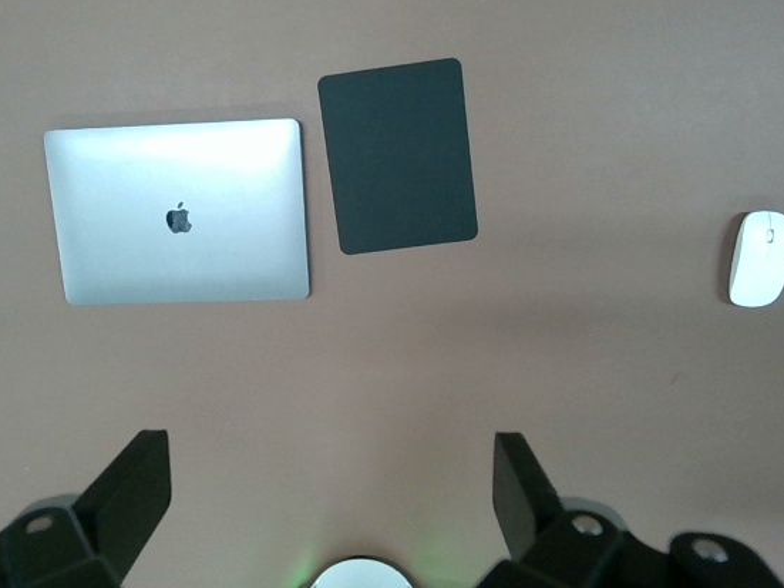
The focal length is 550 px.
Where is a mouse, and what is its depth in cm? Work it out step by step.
Location: (760, 258)
Edge pixels: (754, 306), (769, 210)
Span in pixels = √((769 − 754)² + (306 − 210)²) = 97 px
True span ≈ 11.2 cm
Depth = focal length × true span ÷ span in pixels = 550 × 11.2 ÷ 97 = 63.5 cm
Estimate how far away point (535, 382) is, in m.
0.682
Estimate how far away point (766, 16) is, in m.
0.602
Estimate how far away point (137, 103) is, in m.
0.641
